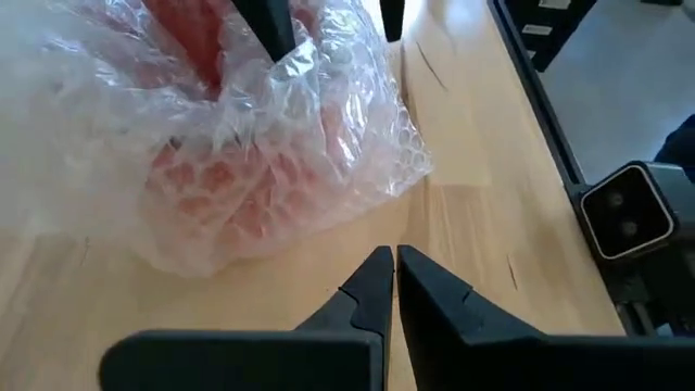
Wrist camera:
Input: Distance from camera to the spot at pixel (452, 154) minus distance to the spot at pixel (649, 173): what is it?
Output: Approximately 5.5 centimeters.
Input: Distance from camera to the spot at pixel (402, 50) minus distance to the spot at pixel (78, 351): what is it?
Output: Approximately 13.5 centimeters.
Input: Distance from camera to the spot at pixel (487, 59) minus distance to the spot at pixel (464, 212): what is it?
Output: Approximately 8.1 centimeters.
Input: What depth would a depth sensor at the camera report for the spot at pixel (222, 297)?
Output: Approximately 16.7 centimeters.
Input: How far is it from the spot at pixel (487, 59) over to the spot at pixel (78, 351)?
Output: Approximately 32.6 centimeters.
Input: How much distance lies between the spot at pixel (464, 212) and the spot at pixel (452, 154), point to point?
Output: Approximately 4.3 centimeters.
